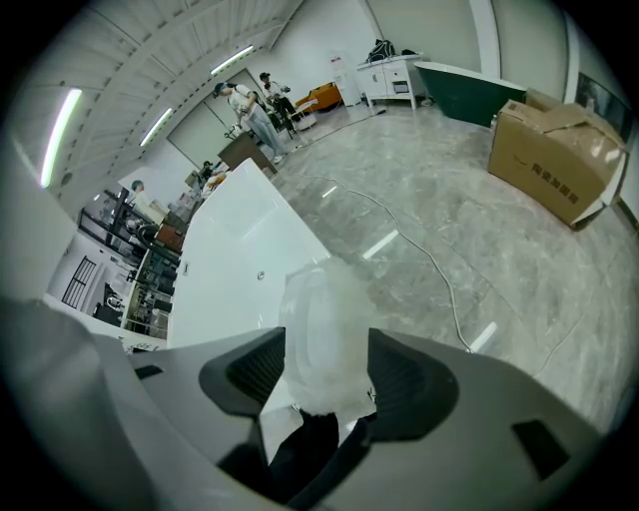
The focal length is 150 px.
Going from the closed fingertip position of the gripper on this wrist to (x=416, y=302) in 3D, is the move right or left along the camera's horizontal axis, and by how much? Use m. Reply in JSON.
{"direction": "right", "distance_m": 0.437}

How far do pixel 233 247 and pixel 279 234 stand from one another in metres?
0.451

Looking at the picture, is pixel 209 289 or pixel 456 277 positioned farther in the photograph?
pixel 209 289

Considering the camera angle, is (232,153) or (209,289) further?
(232,153)

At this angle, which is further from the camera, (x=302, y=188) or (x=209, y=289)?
(x=302, y=188)

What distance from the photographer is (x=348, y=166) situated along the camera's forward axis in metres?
1.321

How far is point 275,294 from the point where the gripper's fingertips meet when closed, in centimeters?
83.2

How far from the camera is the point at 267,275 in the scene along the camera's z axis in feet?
3.159

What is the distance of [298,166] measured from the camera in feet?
5.999

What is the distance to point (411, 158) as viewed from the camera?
1029mm

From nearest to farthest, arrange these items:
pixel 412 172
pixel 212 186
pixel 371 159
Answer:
pixel 412 172 < pixel 371 159 < pixel 212 186

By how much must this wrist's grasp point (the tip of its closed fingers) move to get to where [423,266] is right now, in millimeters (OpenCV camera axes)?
(507, -6, 568)

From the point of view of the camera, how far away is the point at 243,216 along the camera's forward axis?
47.70 inches

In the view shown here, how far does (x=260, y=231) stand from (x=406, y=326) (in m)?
1.233

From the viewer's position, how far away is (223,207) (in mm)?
1109

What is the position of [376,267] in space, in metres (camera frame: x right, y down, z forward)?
(0.286, 0.056, 0.787)

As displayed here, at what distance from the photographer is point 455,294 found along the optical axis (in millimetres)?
546

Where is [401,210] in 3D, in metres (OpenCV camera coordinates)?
(0.494, -0.302, 0.870)

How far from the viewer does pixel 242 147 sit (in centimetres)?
153.8

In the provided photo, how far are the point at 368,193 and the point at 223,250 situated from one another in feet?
3.928

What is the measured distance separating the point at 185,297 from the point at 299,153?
2.389 metres

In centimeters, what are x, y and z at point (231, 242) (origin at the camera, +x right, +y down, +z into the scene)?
(-80.1, -13.5, 118.0)

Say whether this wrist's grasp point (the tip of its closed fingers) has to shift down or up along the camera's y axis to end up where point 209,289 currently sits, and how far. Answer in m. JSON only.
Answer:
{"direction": "down", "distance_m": 0.129}

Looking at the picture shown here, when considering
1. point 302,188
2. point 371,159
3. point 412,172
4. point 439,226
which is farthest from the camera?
point 302,188

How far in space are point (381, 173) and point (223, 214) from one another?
1.381 metres

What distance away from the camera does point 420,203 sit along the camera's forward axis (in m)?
0.830

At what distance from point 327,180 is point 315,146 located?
3.581 ft
